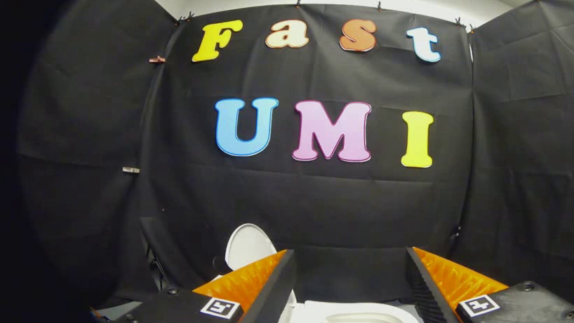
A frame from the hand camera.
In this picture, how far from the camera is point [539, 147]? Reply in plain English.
Looks like 49 cm.
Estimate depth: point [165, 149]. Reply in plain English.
Close to 111 cm.
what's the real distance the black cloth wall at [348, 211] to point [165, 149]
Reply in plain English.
Straight line: 99 cm.
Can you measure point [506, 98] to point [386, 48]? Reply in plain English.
Best guess: 70 cm.
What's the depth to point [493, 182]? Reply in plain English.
About 75 cm from the camera.
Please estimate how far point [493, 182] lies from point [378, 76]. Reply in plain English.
Just about 84 cm.
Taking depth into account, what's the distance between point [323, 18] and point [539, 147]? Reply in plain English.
They're about 135 cm apart.
